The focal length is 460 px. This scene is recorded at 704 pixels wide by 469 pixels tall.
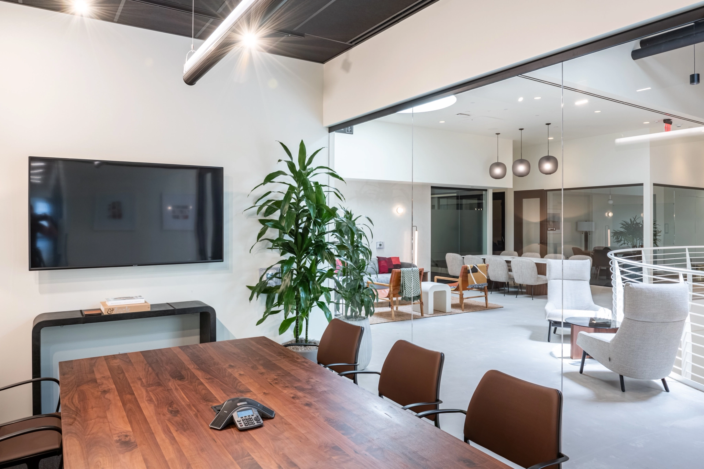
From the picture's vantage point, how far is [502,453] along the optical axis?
1965 mm

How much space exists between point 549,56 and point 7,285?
4.27m

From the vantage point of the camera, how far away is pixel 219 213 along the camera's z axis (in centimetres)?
441

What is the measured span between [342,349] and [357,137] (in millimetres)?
2527

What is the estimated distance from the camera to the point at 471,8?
3229 mm

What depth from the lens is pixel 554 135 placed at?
2936 millimetres

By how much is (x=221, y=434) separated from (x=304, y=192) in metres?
2.88

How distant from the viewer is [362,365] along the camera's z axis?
4578 mm

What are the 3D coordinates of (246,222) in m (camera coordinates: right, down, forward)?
(-1.06, -0.13, 4.69)

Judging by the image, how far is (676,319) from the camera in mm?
2432

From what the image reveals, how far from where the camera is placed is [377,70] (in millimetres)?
4281

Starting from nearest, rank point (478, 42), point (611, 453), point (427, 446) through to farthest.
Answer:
1. point (427, 446)
2. point (611, 453)
3. point (478, 42)

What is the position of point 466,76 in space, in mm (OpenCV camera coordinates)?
(816, -1129, 3303)

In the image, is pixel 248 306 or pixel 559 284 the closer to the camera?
pixel 559 284

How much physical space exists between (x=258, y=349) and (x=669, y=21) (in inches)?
116

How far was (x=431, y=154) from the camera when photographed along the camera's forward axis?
3975 mm

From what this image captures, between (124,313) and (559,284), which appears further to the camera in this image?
(124,313)

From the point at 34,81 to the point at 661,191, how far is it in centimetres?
450

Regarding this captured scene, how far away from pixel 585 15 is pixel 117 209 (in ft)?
12.1

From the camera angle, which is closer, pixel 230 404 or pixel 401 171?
pixel 230 404

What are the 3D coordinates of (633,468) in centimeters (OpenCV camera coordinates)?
(152, 127, 250)

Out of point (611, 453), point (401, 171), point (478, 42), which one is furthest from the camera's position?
point (401, 171)

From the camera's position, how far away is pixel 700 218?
2.28 meters
